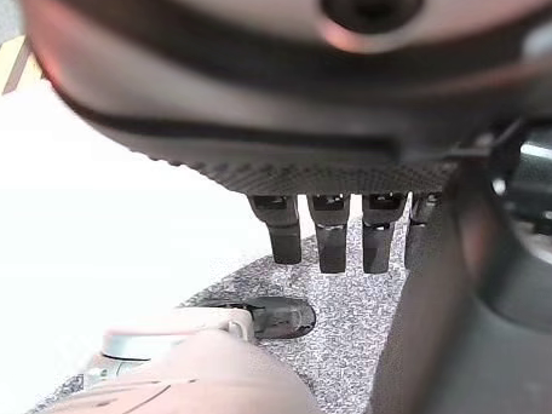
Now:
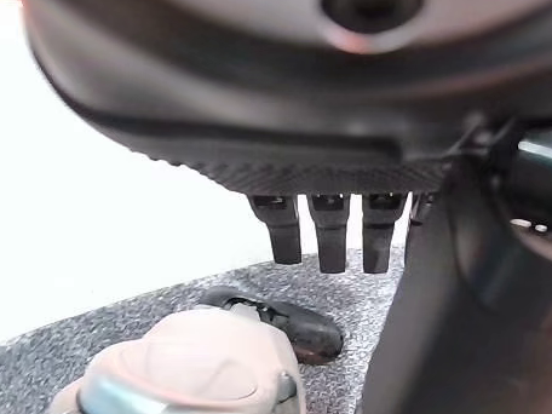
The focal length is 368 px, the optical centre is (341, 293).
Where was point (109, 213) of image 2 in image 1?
[96, 271]
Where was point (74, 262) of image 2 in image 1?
[83, 317]
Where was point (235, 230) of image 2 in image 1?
[200, 253]
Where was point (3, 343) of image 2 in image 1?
[51, 394]
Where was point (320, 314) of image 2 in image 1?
[289, 300]
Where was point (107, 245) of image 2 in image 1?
[103, 296]
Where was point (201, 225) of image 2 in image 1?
[172, 258]
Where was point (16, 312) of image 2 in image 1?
[52, 369]
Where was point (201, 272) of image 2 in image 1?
[184, 296]
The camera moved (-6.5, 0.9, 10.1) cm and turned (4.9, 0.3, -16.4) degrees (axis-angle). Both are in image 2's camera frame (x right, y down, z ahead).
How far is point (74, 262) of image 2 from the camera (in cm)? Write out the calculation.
Match in image 1: (83, 317)
Lens distortion: small
Corrected for the turn = (83, 317) rotated by (-4.9, -0.3, 16.4) degrees = (79, 274)
Shift in y = 274 − 262 = 12 px
Pixels from centre = 274 − 293 = -19 px
Depth = (focal length × move down − pixels from centre × move ahead) / shift = (368 × 0.9 − (-19) × 10.1) / 12 = (331.2 − (-191.9)) / 12 = 523.1 / 12 = 43.6 cm
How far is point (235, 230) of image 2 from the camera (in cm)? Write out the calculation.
Match in image 1: (200, 253)
Lens distortion: small
Corrected for the turn = (200, 253) rotated by (-4.9, -0.3, 16.4) degrees = (212, 246)
Shift in x = 212 − 235 = -23 px
Pixels from centre = 212 − 341 = -129 px
Depth = (focal length × move right − pixels from centre × move ahead) / shift = (368 × (-6.5) − (-129) × 10.1) / (-23) = (-2392 − (-1302.9)) / (-23) = -1089.1 / (-23) = 47.4 cm
